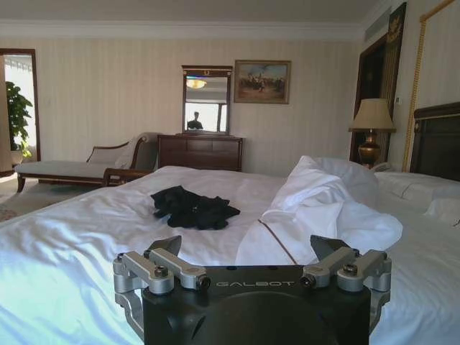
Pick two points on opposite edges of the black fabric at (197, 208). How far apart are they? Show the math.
Real size ≈ 31.7 cm
Edges: (154, 204), (239, 212)
Apparent size = √((239 − 154)² + (212 − 204)²) = 85 px
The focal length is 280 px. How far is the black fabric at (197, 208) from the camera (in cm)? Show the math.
Depth = focal length × real size / apparent size = 280 × 31.7 / 85 = 104.4 cm
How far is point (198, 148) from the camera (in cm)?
376.2
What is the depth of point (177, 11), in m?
3.637
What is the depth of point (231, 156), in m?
3.747
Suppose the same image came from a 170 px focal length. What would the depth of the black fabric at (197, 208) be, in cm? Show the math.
Depth = focal length × real size / apparent size = 170 × 31.7 / 85 = 63.4 cm
